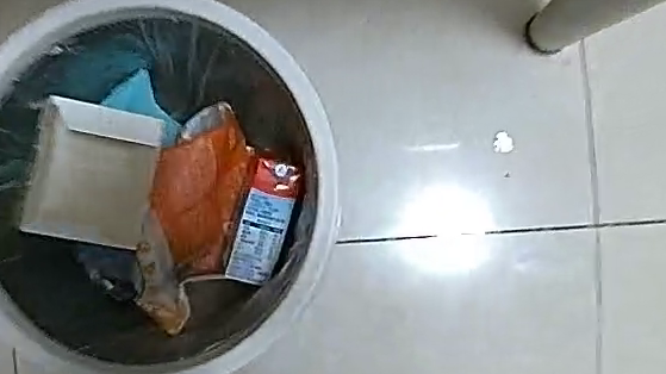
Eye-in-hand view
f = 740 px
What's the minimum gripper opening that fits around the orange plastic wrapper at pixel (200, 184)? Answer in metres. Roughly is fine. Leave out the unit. 0.06
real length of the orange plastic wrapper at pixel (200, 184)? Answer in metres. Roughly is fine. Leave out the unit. 0.11
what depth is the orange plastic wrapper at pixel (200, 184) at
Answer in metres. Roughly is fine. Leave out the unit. 0.48
